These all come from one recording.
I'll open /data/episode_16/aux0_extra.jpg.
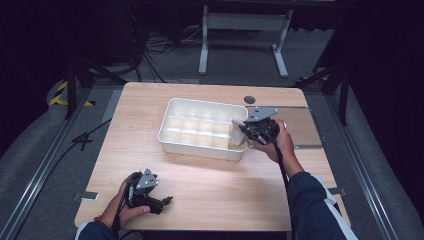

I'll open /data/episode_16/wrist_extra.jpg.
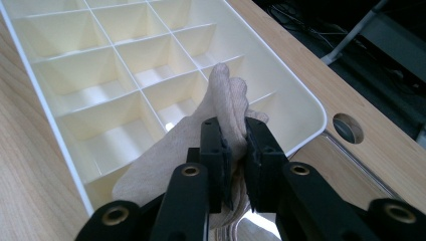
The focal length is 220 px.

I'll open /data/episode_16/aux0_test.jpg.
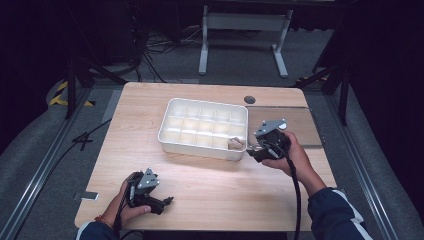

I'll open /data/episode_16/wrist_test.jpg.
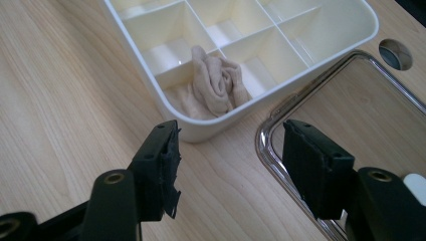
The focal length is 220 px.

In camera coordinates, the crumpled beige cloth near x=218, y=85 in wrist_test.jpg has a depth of 16 centimetres.
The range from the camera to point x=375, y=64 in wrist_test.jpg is 27 centimetres.
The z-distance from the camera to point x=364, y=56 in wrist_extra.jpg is 177 centimetres.
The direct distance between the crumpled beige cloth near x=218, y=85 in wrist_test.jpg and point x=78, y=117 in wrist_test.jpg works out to 13 centimetres.
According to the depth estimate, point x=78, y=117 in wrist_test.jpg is 19 centimetres from the camera.
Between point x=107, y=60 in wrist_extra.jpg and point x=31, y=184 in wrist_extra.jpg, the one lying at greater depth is point x=107, y=60 in wrist_extra.jpg.
